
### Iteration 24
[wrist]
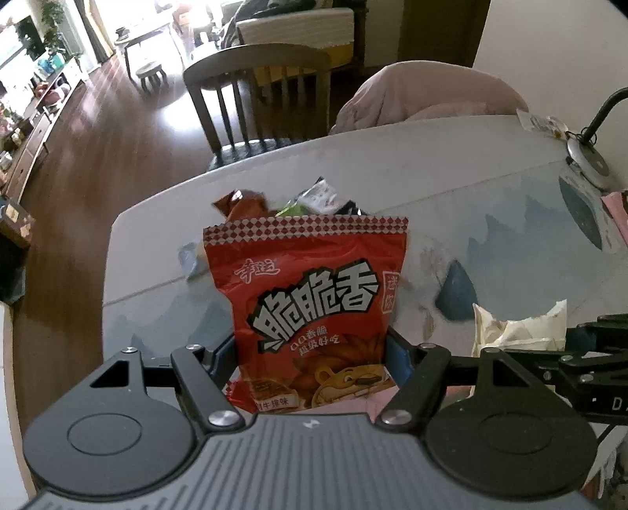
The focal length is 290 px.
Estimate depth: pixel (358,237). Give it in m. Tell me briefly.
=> The depth is 0.130 m.
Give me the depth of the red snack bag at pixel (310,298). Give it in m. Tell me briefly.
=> Close to 0.123 m.
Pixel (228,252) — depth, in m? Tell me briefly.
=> That's 0.126 m.

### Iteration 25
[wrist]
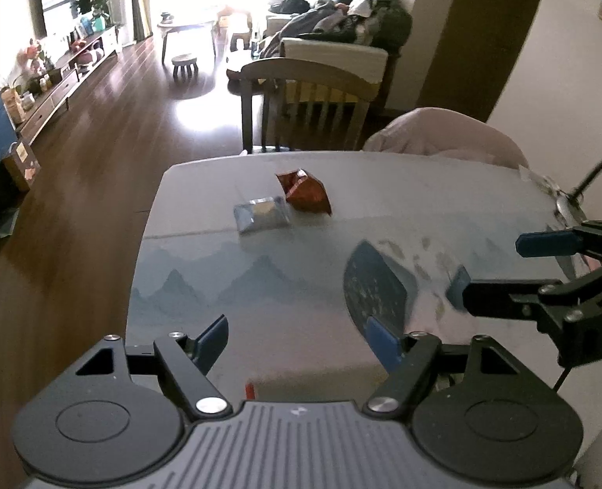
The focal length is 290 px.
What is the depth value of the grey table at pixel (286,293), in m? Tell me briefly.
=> 0.401 m.
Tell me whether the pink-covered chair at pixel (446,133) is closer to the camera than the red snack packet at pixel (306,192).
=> No.
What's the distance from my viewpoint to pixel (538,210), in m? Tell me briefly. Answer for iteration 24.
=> It's 0.432 m away.
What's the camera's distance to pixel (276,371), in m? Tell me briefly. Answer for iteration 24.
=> Maybe 0.126 m.

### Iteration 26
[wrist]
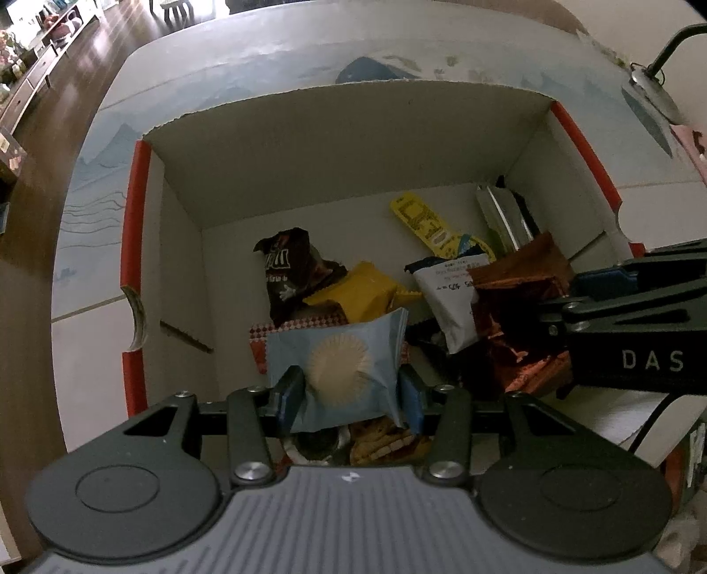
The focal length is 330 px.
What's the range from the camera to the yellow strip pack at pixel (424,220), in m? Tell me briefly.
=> Depth: 0.239 m.
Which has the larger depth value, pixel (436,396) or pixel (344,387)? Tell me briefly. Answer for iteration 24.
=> Looks like pixel (344,387).
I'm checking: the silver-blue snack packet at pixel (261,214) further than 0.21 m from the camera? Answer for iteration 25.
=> Yes.
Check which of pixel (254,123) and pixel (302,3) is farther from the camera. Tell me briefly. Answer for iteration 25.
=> It would be pixel (302,3).
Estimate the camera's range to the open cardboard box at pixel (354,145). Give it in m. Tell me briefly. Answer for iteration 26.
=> I'd estimate 0.200 m.
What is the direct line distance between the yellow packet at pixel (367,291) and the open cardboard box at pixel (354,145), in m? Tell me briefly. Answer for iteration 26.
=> About 0.095 m apart.
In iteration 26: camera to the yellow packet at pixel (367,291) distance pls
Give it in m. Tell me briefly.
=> Close to 0.199 m.
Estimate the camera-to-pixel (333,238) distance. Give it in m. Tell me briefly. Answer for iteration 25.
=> Pixel (333,238) sits about 0.465 m away.
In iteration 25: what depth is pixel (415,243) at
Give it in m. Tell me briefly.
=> 0.482 m, roughly.
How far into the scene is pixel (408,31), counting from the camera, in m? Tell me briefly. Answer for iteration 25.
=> Approximately 1.511 m.
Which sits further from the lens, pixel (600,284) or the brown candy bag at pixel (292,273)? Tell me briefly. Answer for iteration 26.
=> My answer is the brown candy bag at pixel (292,273).
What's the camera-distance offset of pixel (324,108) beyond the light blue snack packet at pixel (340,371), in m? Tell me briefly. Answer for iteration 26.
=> Just about 0.026 m.
